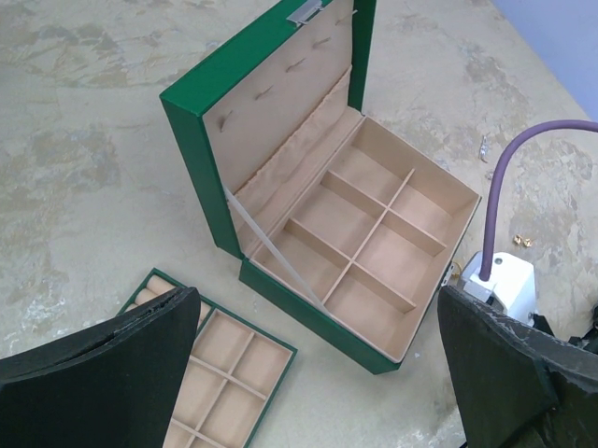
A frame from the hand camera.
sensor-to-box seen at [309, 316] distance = 383 millimetres.
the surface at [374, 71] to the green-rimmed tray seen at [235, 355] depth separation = 196 millimetres.
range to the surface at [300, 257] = 433 millimetres.
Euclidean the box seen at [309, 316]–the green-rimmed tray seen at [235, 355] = 79 millimetres.
